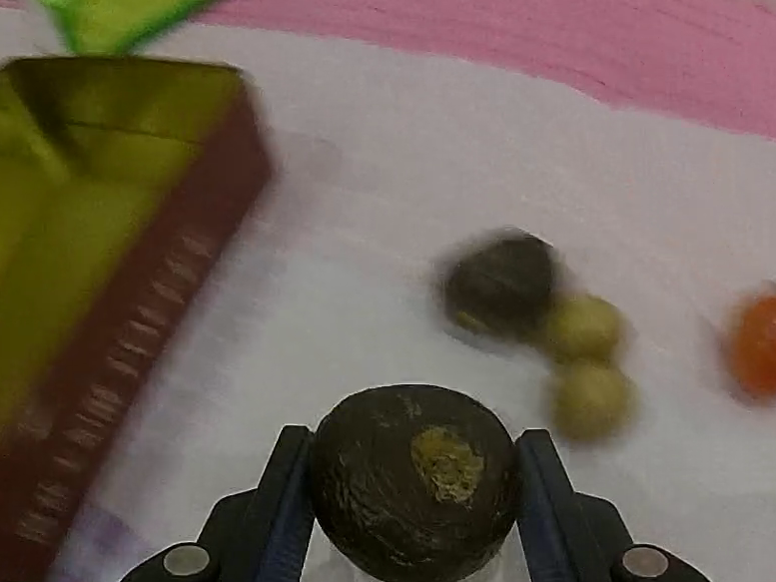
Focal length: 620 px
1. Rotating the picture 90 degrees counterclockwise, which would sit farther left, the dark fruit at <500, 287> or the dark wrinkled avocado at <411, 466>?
The dark fruit
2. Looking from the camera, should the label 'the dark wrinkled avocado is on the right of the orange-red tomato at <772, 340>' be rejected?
Yes
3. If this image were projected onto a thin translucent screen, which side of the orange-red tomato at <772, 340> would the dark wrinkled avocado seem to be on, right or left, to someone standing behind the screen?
Right
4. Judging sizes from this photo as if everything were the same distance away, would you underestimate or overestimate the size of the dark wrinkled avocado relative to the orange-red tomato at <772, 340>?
Overestimate
